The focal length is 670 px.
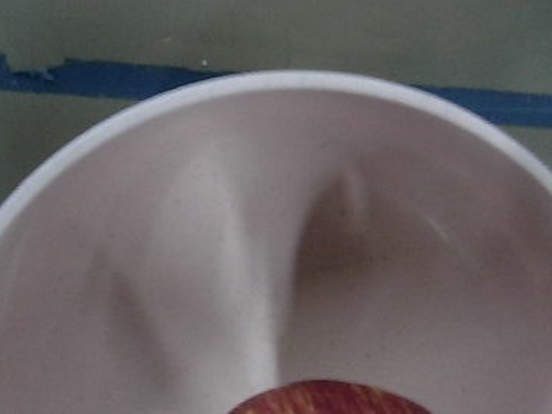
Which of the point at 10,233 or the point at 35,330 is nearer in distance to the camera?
the point at 10,233

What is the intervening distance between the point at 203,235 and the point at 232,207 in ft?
0.039

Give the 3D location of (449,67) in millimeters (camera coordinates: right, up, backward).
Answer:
(50, 40, -196)

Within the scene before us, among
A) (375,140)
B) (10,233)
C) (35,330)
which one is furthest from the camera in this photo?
(375,140)

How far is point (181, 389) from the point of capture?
0.676 ft

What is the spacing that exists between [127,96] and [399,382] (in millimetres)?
120

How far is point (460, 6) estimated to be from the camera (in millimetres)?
194

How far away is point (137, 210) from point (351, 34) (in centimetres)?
7.9

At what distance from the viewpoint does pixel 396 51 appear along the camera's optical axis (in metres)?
0.195

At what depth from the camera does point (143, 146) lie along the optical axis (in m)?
0.189

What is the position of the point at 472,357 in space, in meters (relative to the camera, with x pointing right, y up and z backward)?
(0.060, -0.046, -0.204)

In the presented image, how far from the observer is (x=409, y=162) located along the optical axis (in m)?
0.198

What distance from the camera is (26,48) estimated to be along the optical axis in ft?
0.614

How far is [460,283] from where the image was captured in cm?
20.4

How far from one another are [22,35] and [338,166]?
0.095 metres

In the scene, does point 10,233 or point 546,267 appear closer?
point 10,233

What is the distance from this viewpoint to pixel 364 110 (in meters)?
0.192

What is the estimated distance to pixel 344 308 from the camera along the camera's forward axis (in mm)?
205

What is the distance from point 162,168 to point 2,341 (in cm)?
6.3

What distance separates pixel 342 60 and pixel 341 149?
0.083 feet

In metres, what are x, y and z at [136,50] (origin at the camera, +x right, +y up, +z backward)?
(-0.039, 0.044, -0.189)

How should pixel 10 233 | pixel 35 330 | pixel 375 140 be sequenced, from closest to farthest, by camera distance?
1. pixel 10 233
2. pixel 35 330
3. pixel 375 140
